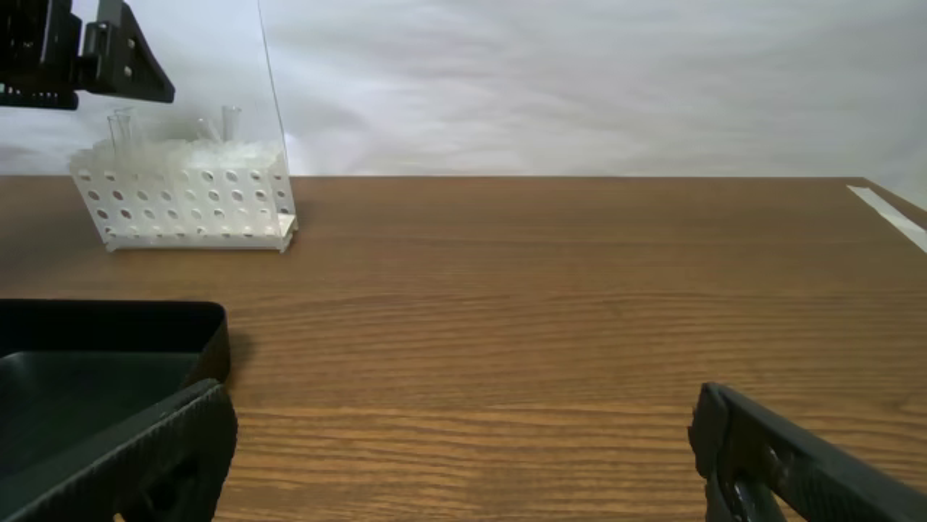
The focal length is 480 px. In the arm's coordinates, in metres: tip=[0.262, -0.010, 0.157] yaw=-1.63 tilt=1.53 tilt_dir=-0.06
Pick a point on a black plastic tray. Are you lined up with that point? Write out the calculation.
Black plastic tray: pixel (102, 357)
Spot straight below the gripper: below the image
Gap right in the image: about -0.261 m
Gap up in the image: about 0.182 m
Image right, in the arm's axes = (cos(yaw), sin(yaw)) = (cos(-1.63), sin(-1.63)) = (-0.059, -0.998)
Image up, in the arm's axes = (-sin(yaw), cos(yaw)) = (0.998, -0.059)
Move = gap right * image right + gap up * image up = -0.261 * (-0.059, -0.998) + 0.182 * (0.998, -0.059) = (0.197, 0.250) m
Goal = tip + move = (0.262, -0.010) + (0.197, 0.250) = (0.459, 0.240) m
Distance to move = sqrt(0.197^2 + 0.250^2) = 0.318 m
Lined up (within 0.02 m)? 0.318 >= 0.02, so no
